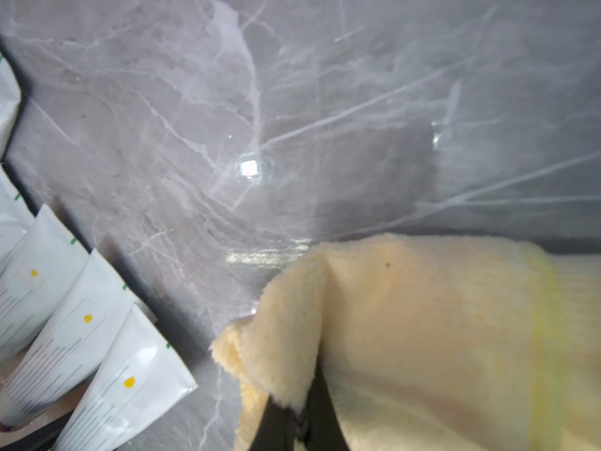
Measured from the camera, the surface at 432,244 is 7.8 centimetres away.
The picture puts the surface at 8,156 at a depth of 16.2 centimetres.
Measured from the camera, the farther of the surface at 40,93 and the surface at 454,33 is the surface at 40,93.
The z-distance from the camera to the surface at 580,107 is 6.5 centimetres.
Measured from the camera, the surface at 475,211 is 7.9 centimetres away.
